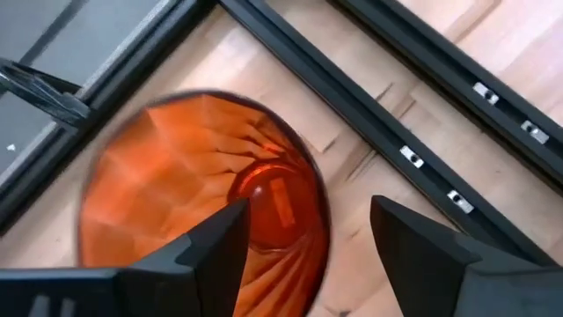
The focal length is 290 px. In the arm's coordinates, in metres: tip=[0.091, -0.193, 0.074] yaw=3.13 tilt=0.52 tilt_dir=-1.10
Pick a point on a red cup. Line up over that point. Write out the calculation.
Red cup: at (198, 202)
Going straight down, the gripper lands at: (335, 198)
Gap right in the image ≈ -0.101 m
Gap up in the image ≈ -0.004 m
Image right, in the arm's axes = (cos(yaw), sin(yaw)) = (cos(3.13), sin(3.13)) = (-1.000, 0.012)
Image up, in the arm's axes = (-sin(yaw), cos(yaw)) = (-0.012, -1.000)
Move = gap right × image right + gap up × image up = -0.101 × (-1.000, 0.012) + (-0.004) × (-0.012, -1.000) = (0.101, 0.003) m
Goal = tip + move = (0.091, -0.193) + (0.101, 0.003) = (0.192, -0.190) m
Distance to move = √(0.101² + 0.003²) = 0.101 m
Lined up to begin with (within 0.02 m)? 0.101 ≥ 0.02, so no
